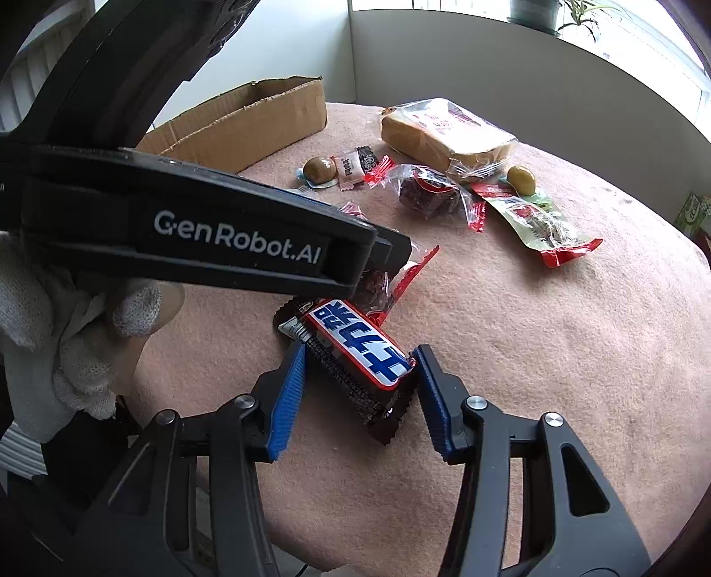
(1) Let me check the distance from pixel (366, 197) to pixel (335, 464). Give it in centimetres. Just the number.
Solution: 18
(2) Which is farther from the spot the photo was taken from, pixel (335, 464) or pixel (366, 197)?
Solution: pixel (366, 197)
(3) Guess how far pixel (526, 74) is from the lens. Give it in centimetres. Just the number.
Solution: 43
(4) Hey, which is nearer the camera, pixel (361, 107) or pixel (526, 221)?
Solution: pixel (526, 221)
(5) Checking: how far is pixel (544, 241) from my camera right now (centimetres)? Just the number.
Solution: 15
